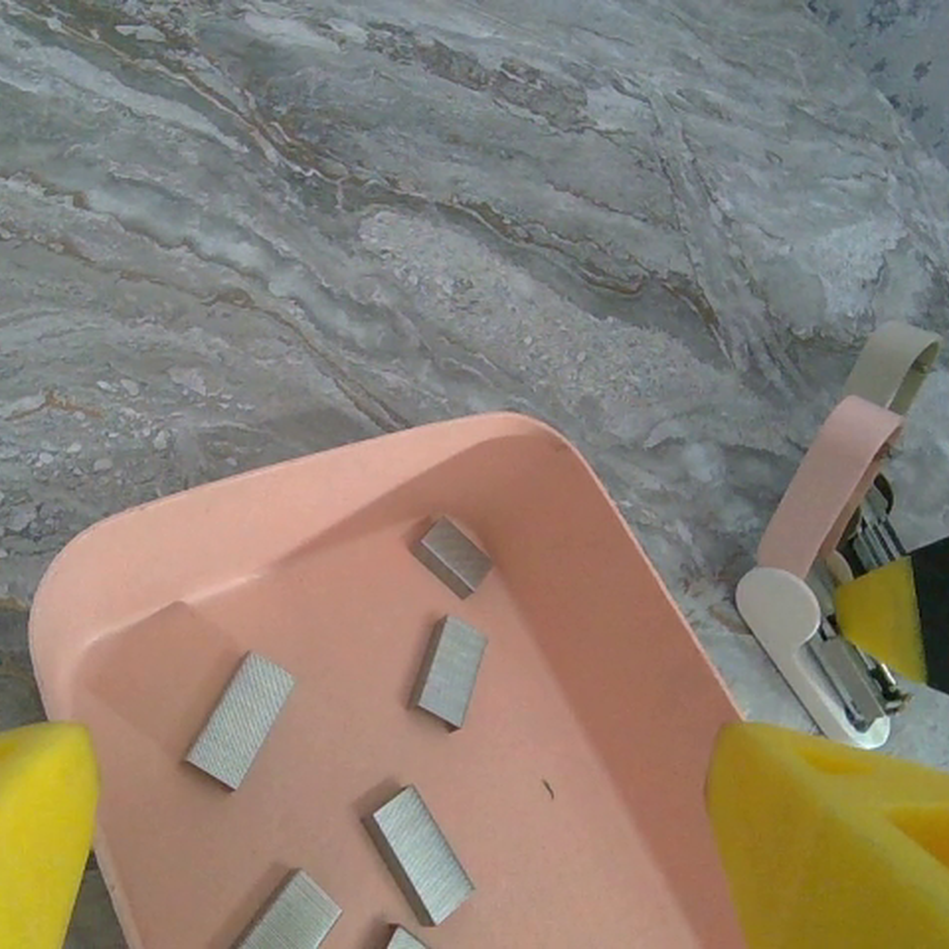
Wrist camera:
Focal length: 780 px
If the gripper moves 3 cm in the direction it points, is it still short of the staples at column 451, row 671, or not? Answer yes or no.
Yes.

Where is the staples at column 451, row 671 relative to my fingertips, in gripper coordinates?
0.013 m right, 0.053 m down, 0.082 m forward.

